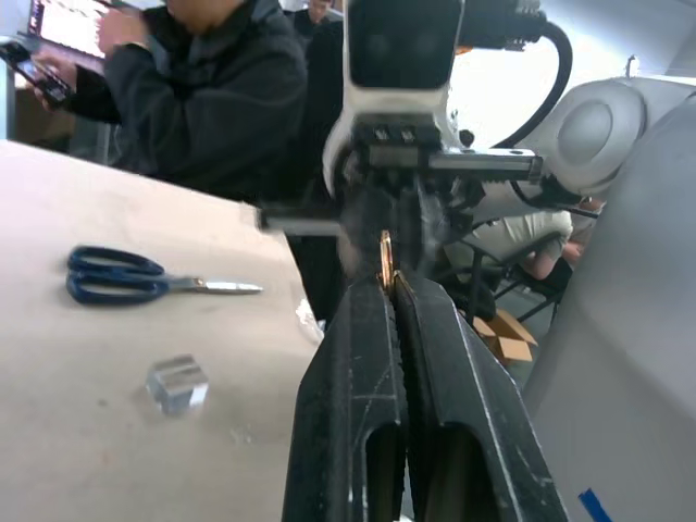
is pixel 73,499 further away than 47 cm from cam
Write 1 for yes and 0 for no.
0
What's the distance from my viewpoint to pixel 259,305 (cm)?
42.2 cm.
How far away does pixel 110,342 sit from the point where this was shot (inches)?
11.9 in.
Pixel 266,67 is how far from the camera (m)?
0.816 m.
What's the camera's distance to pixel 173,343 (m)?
0.327 m.
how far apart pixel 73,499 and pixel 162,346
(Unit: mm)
129 mm.
